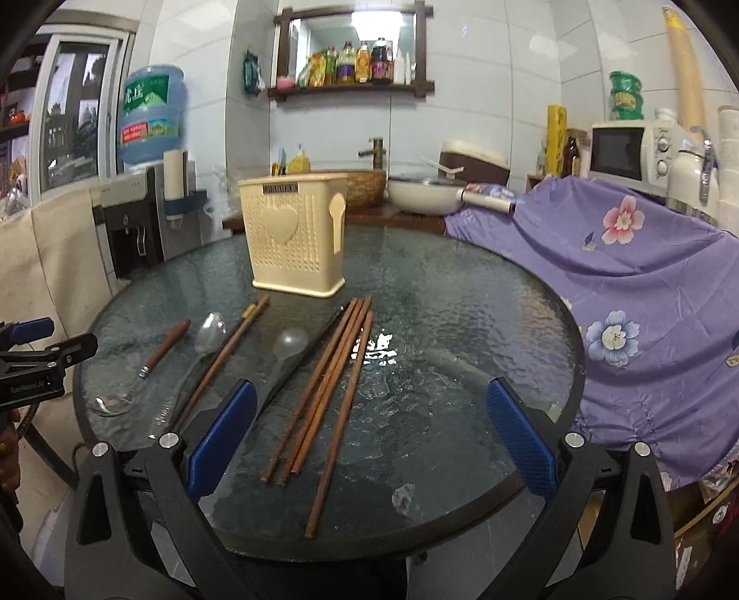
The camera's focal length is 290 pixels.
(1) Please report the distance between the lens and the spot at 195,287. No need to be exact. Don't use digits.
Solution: Forty centimetres
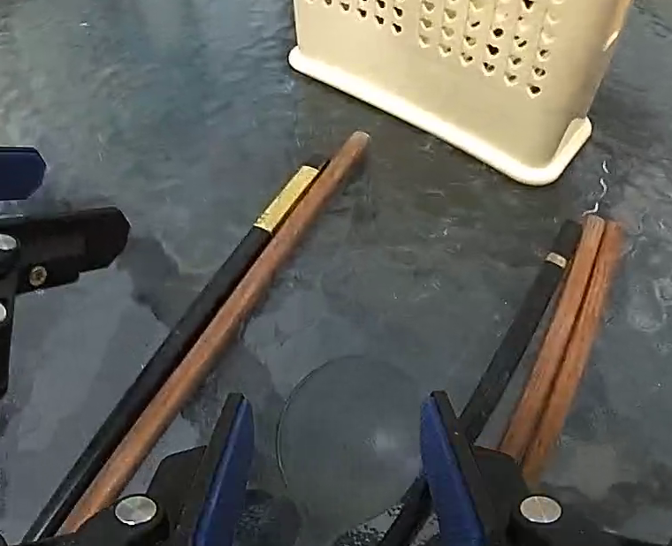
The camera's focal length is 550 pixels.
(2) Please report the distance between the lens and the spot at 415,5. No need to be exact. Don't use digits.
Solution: Eighteen centimetres
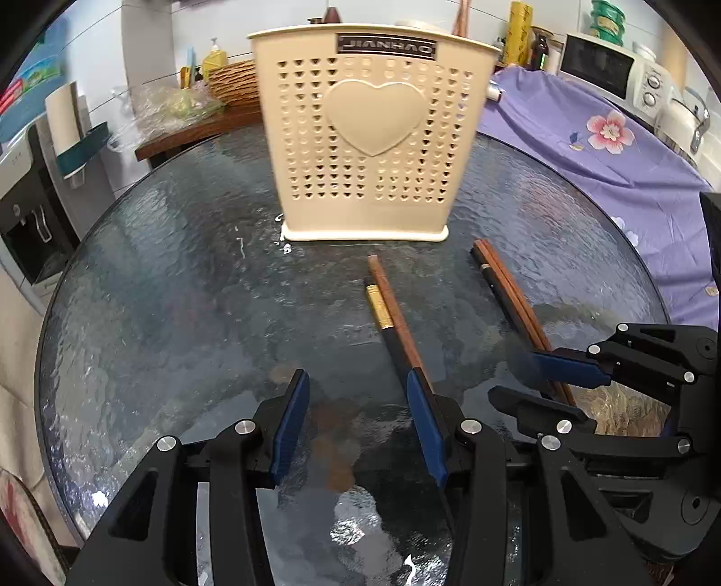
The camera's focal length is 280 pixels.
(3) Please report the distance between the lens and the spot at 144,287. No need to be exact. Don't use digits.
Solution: Eighteen centimetres
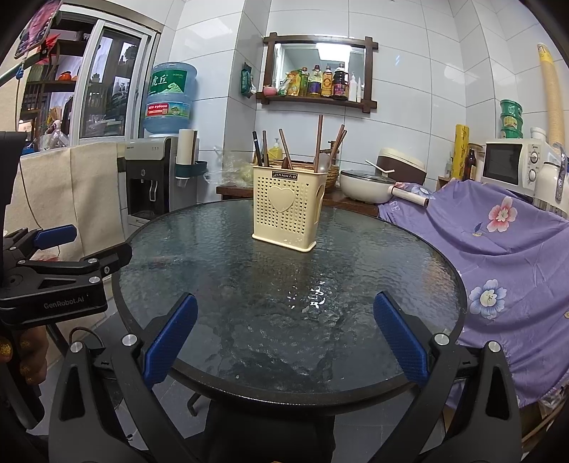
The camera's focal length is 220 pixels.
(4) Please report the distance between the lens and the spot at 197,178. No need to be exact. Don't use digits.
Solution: One hundred fifteen centimetres
